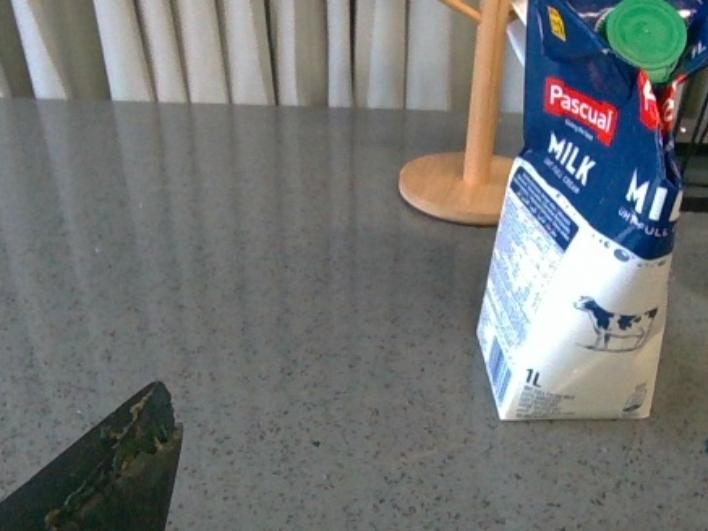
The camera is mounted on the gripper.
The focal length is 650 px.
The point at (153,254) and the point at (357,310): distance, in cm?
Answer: 15.7 cm
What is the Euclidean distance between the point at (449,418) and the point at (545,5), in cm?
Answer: 19.1 cm
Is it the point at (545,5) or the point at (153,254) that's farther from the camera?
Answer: the point at (153,254)
